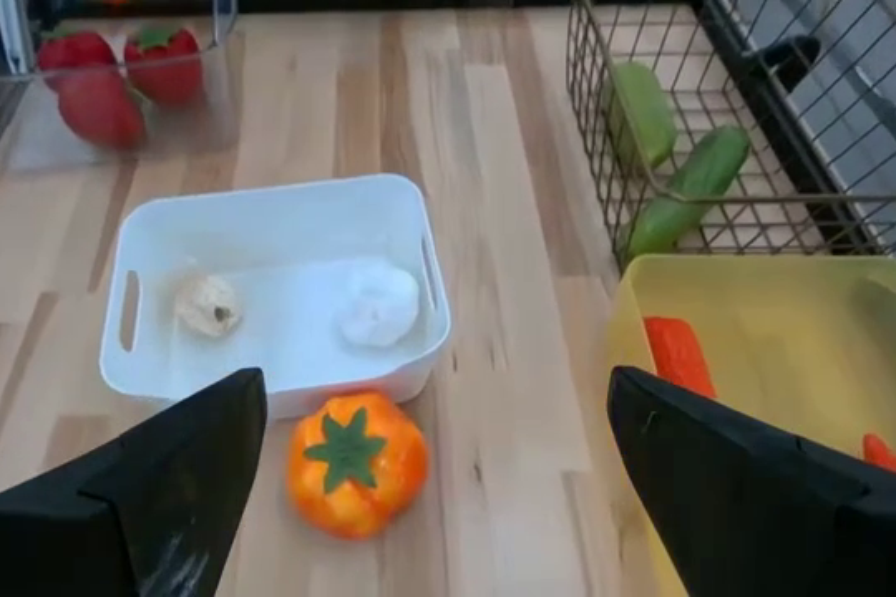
Would lifting the white tray at pixel (264, 208) straight up in the picture leave it on the left side of the image? Return JSON. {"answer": "yes"}
Starting from the middle of the photo, should the arm slide right or left to avoid the white tray at pixel (264, 208)? Return JSON. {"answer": "right"}
